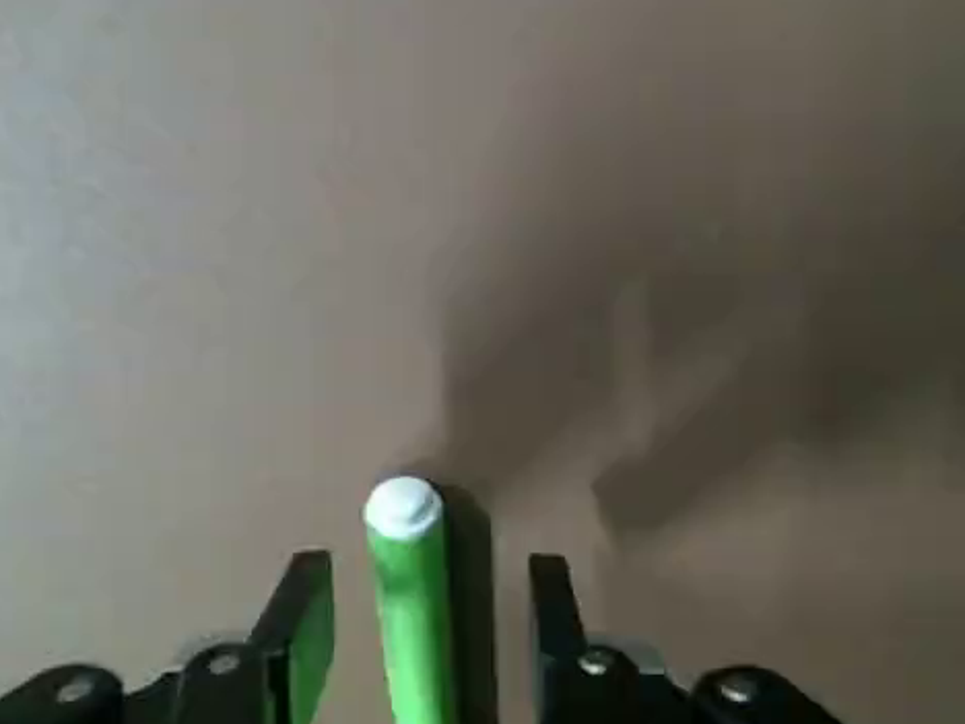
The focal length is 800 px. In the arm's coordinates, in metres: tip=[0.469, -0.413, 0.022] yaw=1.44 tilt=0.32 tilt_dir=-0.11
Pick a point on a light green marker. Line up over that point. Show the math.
Light green marker: at (417, 636)
Where the gripper would land: (434, 567)
Gap right in the image ≈ -0.004 m
Gap up in the image ≈ -0.018 m
Image right, in the arm's axes = (cos(yaw), sin(yaw)) = (cos(1.44), sin(1.44)) = (0.130, 0.991)
Image up, in the arm's axes = (-sin(yaw), cos(yaw)) = (-0.991, 0.130)
Move = gap right × image right + gap up × image up = -0.004 × (0.130, 0.991) + (-0.018) × (-0.991, 0.130) = (0.017, -0.006) m
Goal = tip + move = (0.469, -0.413) + (0.017, -0.006) = (0.486, -0.419) m
Distance to move = √(0.017² + (-0.006)²) = 0.018 m
Lined up before the move (within 0.02 m)? 0.018 < 0.02, so yes
